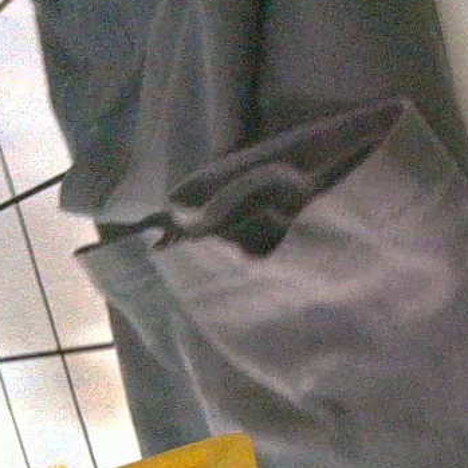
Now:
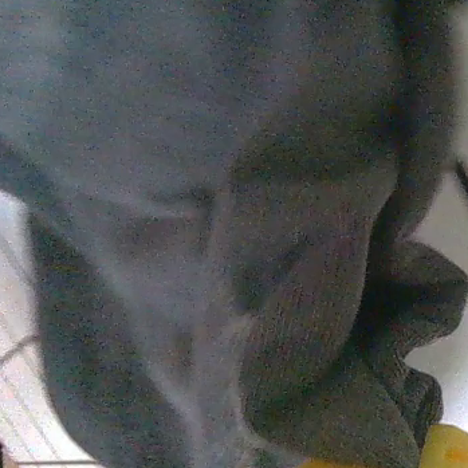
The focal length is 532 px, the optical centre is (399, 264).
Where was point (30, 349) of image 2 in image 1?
[9, 366]
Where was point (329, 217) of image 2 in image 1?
[427, 387]
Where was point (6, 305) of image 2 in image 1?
[2, 321]
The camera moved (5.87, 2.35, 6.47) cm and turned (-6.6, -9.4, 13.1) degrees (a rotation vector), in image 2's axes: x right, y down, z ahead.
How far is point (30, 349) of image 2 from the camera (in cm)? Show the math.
Match in image 1: (9, 366)
Lens distortion: too large to triangulate
Depth ~ 36.4 cm
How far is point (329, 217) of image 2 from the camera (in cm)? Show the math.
Match in image 1: (427, 387)
Lens distortion: small
With the camera's turn undone = (427, 387) rotated by (6.6, 9.4, -13.1) degrees = (535, 307)
Shift in x = 535 - 329 = 206 px
Pixels from centre = 535 - 399 = 136 px
Depth = (focal length * move right - pixels from centre * move ahead) / shift = (532 * 5.87 - 136 * 6.47) / 206 = (3122.84 - 879.92) / 206 = 2242.92 / 206 = 10.9 cm
